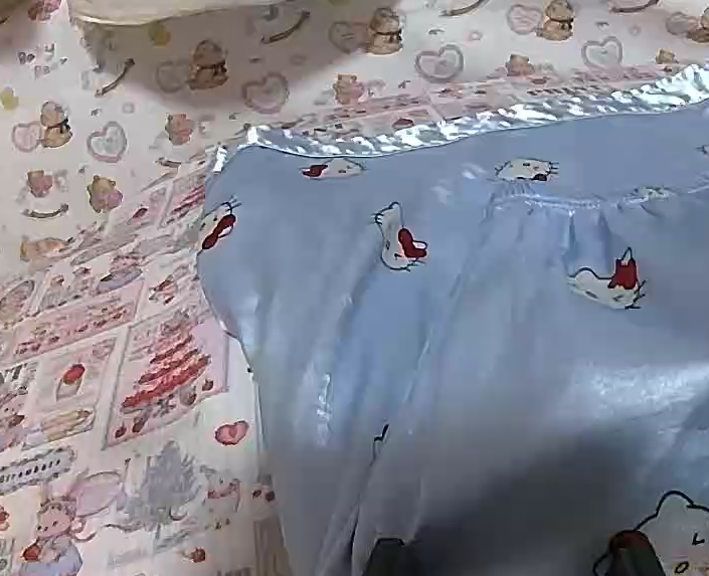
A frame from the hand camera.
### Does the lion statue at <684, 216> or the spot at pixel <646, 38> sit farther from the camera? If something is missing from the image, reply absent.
absent

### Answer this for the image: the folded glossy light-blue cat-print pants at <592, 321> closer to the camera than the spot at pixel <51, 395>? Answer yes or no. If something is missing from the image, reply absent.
Yes.

